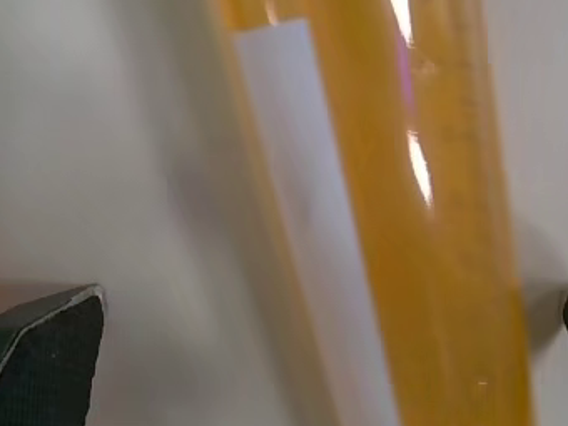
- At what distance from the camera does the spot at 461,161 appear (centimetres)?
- 8 centimetres
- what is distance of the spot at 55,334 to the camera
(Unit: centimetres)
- 8 centimetres
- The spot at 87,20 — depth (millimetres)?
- 93 millimetres
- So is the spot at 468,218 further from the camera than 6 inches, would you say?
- No
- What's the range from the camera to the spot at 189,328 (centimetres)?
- 11 centimetres
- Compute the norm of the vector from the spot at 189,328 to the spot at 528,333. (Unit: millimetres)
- 55 millimetres
